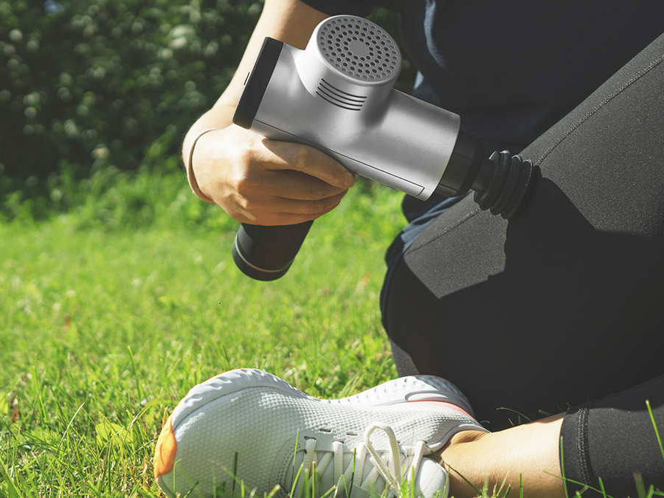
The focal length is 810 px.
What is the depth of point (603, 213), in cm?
54.7
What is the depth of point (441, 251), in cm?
67.1
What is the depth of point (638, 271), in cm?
53.8
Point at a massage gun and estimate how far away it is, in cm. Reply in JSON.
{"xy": [362, 130], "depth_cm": 54.4}
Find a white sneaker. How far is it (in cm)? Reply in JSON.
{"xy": [309, 439], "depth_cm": 56.0}
